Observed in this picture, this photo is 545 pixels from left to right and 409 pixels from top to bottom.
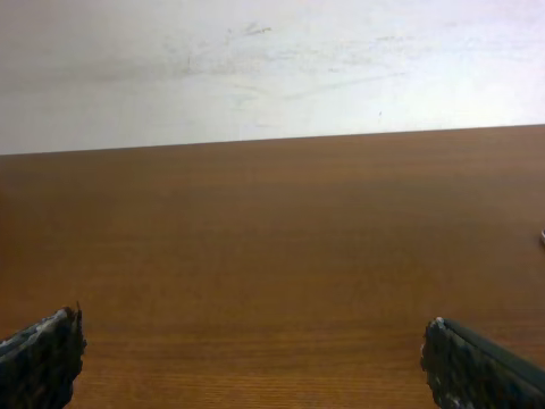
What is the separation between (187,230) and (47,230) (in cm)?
18.6

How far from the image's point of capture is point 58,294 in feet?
1.173

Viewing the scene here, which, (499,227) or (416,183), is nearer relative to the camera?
(499,227)

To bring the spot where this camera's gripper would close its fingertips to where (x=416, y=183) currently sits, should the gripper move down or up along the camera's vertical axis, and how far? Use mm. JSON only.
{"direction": "up", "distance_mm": 61}

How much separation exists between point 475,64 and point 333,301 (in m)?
0.447

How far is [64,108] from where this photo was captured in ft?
2.037

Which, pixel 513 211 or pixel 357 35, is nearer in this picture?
pixel 513 211

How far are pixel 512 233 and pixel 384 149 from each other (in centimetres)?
23.1

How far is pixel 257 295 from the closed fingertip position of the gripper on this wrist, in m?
0.250

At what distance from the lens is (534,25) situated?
0.523m

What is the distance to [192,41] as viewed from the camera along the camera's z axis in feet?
1.821

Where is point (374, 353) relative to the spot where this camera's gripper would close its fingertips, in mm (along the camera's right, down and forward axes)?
(81, 79, 186)

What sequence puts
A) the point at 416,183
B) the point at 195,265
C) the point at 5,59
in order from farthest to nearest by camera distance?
the point at 5,59 > the point at 416,183 > the point at 195,265

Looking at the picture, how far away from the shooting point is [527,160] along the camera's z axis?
509 millimetres

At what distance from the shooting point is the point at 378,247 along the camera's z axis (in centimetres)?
38.4

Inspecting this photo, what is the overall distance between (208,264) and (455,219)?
27.4 cm

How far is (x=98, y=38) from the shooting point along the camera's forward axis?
0.557 meters

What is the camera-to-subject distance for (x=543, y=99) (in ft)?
1.895

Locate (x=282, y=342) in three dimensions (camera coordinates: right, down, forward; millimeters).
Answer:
(7, 111, 295)

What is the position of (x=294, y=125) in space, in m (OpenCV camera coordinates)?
(0.036, -0.132, 0.620)

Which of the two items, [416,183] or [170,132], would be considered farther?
[170,132]

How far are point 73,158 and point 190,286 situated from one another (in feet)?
1.389

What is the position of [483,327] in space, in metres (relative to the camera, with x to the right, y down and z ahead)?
(0.165, 0.097, 0.292)

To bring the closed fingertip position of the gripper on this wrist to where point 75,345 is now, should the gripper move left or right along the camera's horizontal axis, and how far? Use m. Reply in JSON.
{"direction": "left", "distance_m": 0.045}

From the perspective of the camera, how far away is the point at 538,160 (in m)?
0.506

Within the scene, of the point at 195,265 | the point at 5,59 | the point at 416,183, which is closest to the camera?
the point at 195,265

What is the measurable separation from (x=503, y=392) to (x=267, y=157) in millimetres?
523
